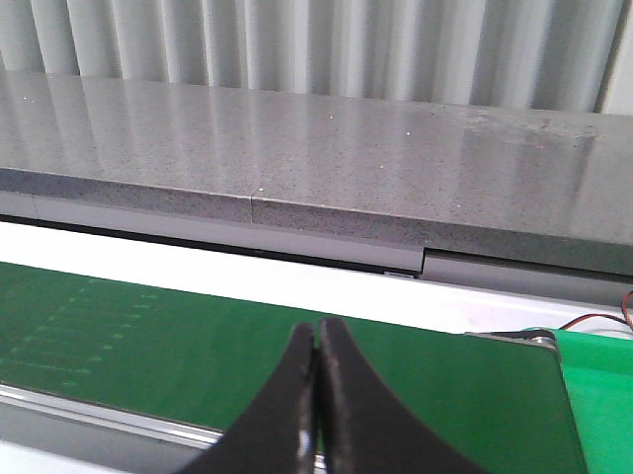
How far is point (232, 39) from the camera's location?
3.294 ft

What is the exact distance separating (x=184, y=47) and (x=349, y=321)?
0.821 metres

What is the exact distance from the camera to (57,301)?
1.408ft

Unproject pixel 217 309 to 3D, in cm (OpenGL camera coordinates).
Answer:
(-9.2, -7.4, -43.1)

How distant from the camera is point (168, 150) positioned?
72.4 centimetres

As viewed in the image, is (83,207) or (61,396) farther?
(83,207)

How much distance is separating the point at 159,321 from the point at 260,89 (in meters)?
0.716

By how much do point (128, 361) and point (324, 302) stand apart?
0.237 m

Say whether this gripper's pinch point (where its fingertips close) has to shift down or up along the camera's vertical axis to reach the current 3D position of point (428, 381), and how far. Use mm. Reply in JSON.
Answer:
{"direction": "down", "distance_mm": 85}

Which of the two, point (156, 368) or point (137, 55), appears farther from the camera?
point (137, 55)

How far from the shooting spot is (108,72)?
109.7 cm

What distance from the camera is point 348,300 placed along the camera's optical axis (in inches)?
21.85

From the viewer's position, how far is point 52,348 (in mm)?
378

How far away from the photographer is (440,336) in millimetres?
410

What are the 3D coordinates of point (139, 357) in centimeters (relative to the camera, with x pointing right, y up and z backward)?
(-13.7, -10.0, -37.1)

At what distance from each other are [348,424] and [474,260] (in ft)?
1.742

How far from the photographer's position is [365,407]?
76 mm

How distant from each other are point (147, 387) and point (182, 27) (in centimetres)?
86.7

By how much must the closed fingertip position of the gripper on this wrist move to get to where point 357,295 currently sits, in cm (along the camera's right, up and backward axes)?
(4.3, -4.9, -44.5)

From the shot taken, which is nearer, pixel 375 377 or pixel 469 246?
pixel 375 377

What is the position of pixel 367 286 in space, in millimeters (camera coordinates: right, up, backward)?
(56, -72, -579)

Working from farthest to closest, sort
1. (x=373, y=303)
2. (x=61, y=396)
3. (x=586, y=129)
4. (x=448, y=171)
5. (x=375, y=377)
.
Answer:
(x=586, y=129)
(x=448, y=171)
(x=373, y=303)
(x=61, y=396)
(x=375, y=377)

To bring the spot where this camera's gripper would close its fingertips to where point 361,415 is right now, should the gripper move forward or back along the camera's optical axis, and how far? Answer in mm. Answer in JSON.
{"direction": "back", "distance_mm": 43}

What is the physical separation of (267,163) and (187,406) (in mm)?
414

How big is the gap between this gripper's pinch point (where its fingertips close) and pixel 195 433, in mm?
243

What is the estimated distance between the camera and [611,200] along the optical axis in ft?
1.969

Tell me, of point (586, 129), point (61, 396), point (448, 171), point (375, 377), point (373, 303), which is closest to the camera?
point (375, 377)
